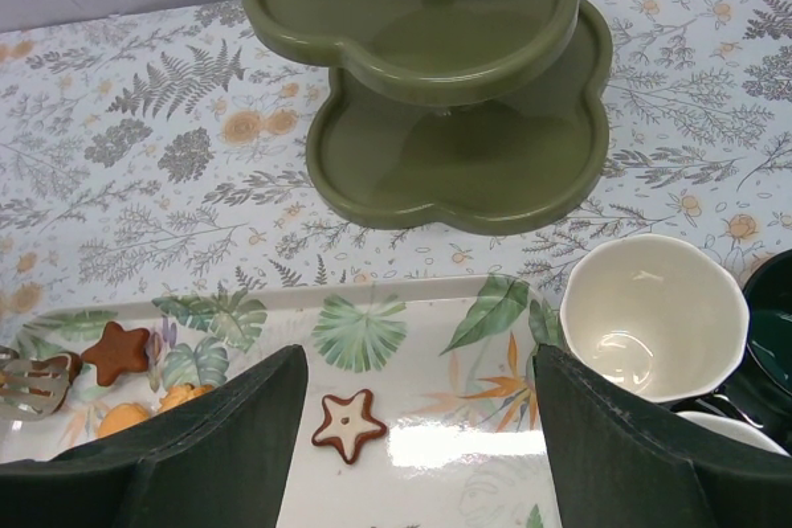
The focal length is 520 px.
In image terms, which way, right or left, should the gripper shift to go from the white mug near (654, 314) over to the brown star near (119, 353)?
Left
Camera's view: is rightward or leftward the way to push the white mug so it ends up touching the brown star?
Leftward
